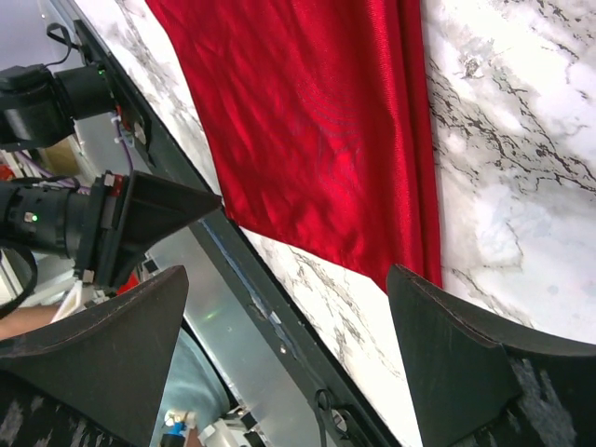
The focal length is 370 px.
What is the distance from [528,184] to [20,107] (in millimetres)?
501

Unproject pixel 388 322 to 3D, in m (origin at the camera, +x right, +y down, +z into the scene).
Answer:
(0.063, 0.069, 0.259)

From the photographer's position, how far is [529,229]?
0.499 ft

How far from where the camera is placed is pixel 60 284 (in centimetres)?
205.7

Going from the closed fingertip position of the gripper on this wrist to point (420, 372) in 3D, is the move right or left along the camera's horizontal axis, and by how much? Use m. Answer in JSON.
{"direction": "right", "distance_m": 0.042}

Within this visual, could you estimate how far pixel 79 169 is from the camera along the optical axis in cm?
233.6

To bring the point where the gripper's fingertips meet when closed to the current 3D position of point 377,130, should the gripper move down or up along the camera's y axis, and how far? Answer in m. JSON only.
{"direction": "up", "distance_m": 0.066}

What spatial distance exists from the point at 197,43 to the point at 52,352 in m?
0.274

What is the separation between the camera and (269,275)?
15.57 inches

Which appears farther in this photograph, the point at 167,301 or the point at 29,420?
the point at 167,301

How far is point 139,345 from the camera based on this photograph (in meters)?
0.105

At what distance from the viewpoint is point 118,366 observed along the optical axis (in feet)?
0.306

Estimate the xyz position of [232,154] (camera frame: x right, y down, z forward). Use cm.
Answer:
(-6.0, -6.3, 32.2)

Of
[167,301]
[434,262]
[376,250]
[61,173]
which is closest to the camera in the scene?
[167,301]

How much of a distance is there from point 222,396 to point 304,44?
1.067 m

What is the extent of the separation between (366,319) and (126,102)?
415 millimetres

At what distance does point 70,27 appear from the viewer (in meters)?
0.545

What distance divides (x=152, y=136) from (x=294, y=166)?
30.2 centimetres

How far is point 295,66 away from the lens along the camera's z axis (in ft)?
0.692

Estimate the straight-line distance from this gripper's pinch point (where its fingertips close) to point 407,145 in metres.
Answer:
0.081

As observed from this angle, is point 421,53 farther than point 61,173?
No

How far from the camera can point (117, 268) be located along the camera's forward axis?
29.7cm

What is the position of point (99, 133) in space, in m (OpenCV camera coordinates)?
(-0.408, -0.186, 0.734)

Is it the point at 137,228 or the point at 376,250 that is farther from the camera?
the point at 137,228

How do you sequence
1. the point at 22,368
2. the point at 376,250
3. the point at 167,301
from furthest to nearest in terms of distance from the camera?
1. the point at 376,250
2. the point at 167,301
3. the point at 22,368

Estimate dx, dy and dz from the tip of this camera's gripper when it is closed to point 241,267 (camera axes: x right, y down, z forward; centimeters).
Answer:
(-6.6, 3.2, 29.8)

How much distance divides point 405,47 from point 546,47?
0.052 m
